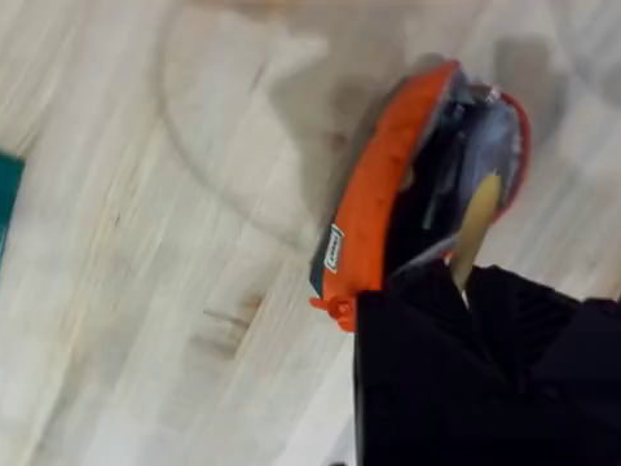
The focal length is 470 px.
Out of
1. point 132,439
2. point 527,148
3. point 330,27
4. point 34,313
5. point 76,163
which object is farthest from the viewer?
point 132,439

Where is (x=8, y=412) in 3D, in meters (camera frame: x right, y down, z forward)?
(-0.295, 0.176, 0.482)

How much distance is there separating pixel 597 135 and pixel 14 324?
21.95 inches

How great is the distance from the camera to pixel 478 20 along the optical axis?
1.242ft

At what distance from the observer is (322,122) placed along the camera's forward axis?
40.2 centimetres

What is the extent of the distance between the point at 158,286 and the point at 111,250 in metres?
0.051

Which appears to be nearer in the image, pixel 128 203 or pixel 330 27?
pixel 330 27

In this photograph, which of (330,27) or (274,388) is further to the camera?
(274,388)

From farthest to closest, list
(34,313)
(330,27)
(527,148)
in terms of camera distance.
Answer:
(34,313)
(330,27)
(527,148)

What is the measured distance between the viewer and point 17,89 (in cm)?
39.6

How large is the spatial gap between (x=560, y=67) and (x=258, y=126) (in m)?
0.263

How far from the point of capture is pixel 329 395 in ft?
1.577

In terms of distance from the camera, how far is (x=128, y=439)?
49.3 cm

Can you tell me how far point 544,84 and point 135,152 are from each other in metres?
0.353

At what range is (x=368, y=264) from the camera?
13.32 inches

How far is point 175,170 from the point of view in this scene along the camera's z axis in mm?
414

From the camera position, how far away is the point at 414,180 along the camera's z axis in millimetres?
380

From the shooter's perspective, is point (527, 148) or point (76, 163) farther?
point (76, 163)

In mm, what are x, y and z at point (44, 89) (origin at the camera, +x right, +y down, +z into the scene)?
(-212, -115, 396)

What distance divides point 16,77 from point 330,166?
260 mm

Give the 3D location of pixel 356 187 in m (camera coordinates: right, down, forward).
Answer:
(0.036, -0.035, 0.360)

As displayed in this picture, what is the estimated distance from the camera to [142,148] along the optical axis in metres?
0.409

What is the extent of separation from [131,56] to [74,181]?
11.7cm
